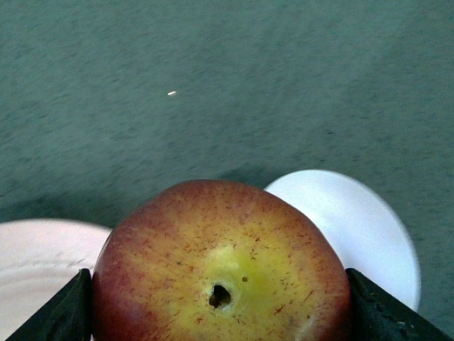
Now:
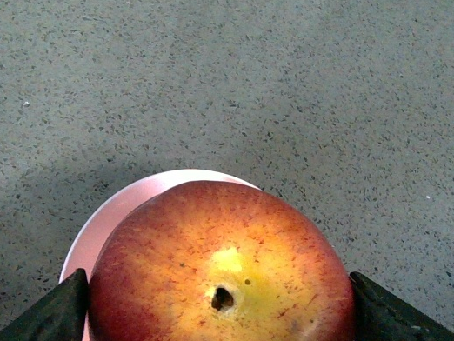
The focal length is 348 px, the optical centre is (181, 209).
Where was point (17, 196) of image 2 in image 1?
hidden
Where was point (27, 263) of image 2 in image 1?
hidden
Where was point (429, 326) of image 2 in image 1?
on the gripper
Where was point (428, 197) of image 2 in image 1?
out of view
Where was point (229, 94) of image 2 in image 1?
[330, 135]
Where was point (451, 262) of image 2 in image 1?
out of view
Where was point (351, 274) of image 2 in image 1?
on the gripper
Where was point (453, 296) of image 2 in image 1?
out of view
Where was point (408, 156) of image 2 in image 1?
out of view
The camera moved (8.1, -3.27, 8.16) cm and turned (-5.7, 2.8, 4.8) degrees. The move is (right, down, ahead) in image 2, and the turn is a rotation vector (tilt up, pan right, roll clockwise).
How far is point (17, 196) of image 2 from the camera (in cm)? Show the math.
Same point in image 1: hidden, so can't triangulate
Depth by eye ≈ 18.0 cm
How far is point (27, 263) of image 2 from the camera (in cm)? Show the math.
Same point in image 1: hidden, so can't triangulate
Depth by eye ≈ 17.1 cm
